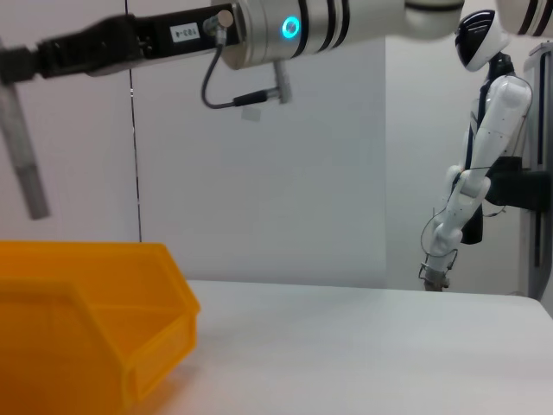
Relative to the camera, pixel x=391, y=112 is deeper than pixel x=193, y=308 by 79 inches.
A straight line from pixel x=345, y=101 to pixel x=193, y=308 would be 17 inches long.
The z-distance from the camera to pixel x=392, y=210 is 101 inches.
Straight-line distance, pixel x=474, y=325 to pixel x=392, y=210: 78 inches.
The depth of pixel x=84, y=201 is 34 inches.
